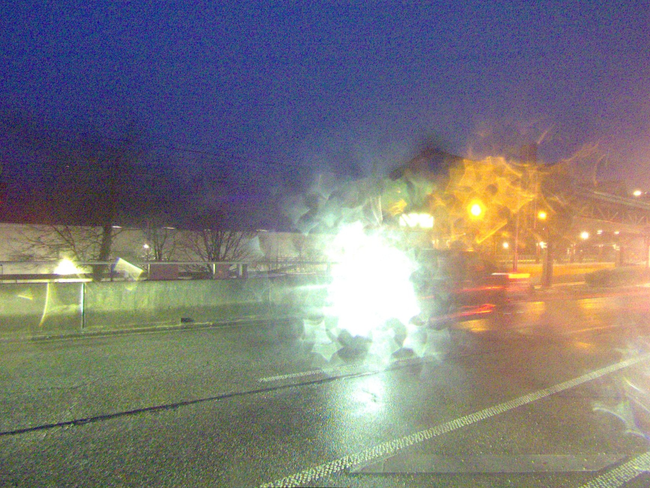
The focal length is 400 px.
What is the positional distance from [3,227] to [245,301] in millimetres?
41876

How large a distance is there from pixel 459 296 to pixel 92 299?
642 cm

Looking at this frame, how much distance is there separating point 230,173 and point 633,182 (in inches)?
1895

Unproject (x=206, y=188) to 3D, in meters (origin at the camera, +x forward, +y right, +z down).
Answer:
(28.63, -8.56, -3.83)

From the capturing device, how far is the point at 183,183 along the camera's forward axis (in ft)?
94.5

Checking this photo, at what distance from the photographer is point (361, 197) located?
2897cm

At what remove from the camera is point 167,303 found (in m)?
7.46

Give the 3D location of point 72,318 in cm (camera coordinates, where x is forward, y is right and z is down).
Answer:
(663, -431, 121)

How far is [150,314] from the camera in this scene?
722 cm

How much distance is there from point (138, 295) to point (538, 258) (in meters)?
18.4

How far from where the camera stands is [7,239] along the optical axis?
38130 mm

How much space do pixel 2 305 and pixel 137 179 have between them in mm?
26046

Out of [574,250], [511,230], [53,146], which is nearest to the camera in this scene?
[511,230]

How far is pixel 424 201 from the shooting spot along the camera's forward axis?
34.0m

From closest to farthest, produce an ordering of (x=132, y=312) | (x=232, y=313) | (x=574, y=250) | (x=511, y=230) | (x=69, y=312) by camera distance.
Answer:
(x=69, y=312) → (x=132, y=312) → (x=232, y=313) → (x=511, y=230) → (x=574, y=250)

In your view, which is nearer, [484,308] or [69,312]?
[69,312]

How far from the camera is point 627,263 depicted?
2079 centimetres

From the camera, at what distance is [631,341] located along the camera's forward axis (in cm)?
685

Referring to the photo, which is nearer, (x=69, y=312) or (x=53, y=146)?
(x=69, y=312)

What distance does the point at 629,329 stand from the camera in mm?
7860

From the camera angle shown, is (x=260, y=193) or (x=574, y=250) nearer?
(x=260, y=193)

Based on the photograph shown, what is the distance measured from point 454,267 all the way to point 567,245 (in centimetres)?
5669

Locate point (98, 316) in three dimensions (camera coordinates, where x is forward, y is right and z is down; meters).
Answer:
(6.80, -3.94, 1.21)
